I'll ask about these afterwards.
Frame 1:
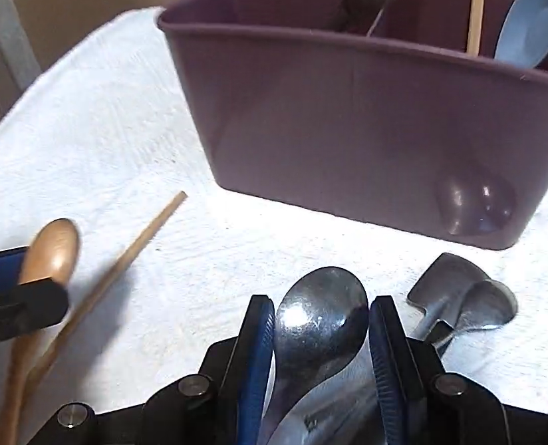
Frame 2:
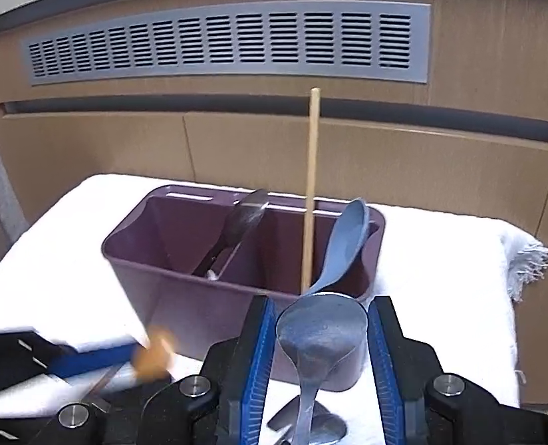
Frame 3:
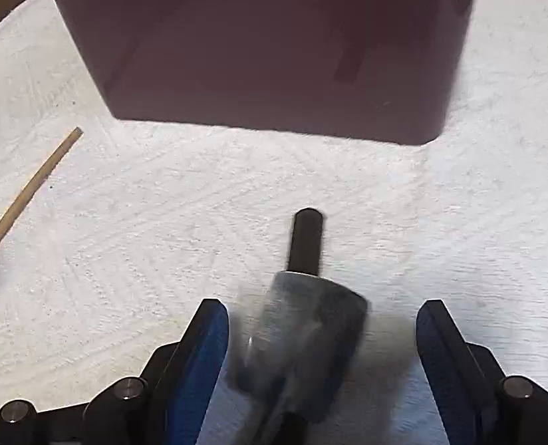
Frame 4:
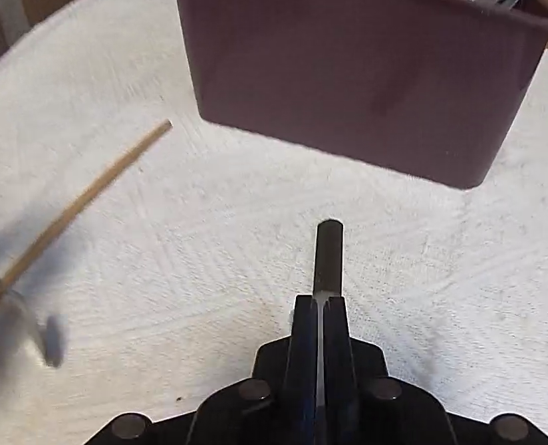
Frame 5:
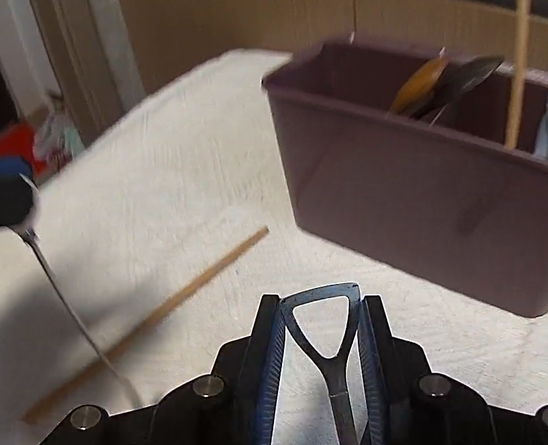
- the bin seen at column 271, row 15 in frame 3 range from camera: 0.134 meters
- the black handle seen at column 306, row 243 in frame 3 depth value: 0.148 meters
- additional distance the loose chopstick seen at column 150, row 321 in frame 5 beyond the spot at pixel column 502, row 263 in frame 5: 0.060 meters
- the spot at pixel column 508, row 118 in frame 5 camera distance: 0.200 meters
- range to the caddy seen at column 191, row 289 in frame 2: 0.254 meters
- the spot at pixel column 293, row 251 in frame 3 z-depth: 0.147 meters
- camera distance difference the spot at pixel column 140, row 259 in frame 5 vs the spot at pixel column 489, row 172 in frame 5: 0.128 meters
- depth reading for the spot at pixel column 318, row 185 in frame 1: 0.201 meters
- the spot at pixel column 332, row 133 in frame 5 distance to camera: 0.197 meters
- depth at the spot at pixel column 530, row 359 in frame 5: 0.179 meters
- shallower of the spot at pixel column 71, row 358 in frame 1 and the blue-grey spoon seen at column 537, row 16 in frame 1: the blue-grey spoon seen at column 537, row 16 in frame 1
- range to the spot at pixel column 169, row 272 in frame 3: 0.153 meters
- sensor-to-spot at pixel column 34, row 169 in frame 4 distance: 0.227 meters
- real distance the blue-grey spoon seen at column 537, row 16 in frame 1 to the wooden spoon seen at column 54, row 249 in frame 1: 0.238 meters
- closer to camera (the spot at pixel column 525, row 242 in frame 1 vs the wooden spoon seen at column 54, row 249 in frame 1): the wooden spoon seen at column 54, row 249 in frame 1
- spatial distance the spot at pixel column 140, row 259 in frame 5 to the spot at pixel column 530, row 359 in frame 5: 0.256 meters
